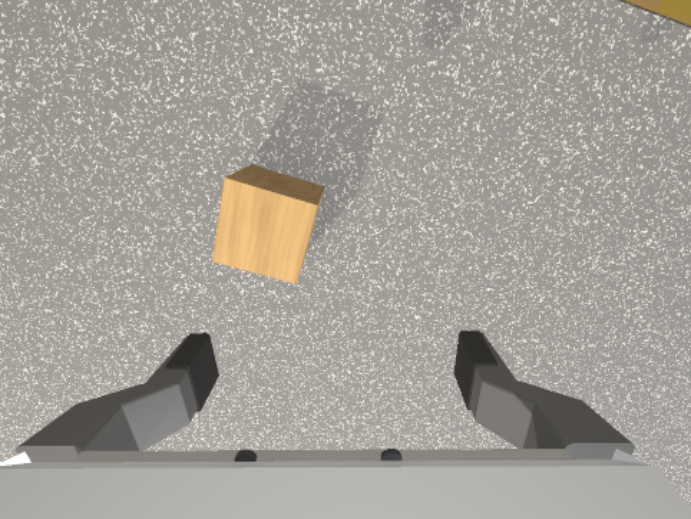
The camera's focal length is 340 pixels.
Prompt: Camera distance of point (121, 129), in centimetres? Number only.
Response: 23.3

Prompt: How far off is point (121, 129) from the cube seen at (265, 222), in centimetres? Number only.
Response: 12.8

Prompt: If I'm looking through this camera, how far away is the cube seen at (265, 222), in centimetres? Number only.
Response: 20.1

